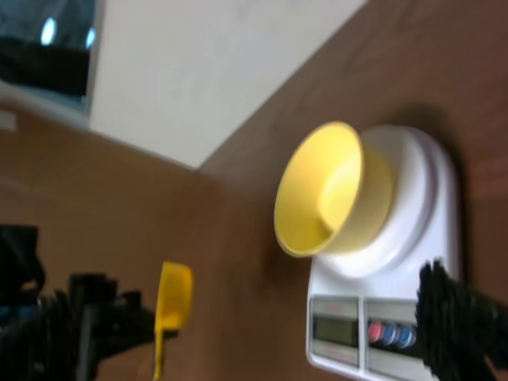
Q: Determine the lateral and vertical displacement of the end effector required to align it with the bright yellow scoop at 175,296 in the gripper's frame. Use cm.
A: Left: 5.6 cm, down: 15.2 cm
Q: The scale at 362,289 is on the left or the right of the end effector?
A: Right
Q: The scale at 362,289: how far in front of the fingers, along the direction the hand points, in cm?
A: 15.8 cm
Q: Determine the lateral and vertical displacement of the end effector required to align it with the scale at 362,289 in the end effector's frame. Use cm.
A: Right: 10.8 cm, down: 12.7 cm
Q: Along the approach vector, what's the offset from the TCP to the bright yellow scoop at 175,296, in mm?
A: 176 mm
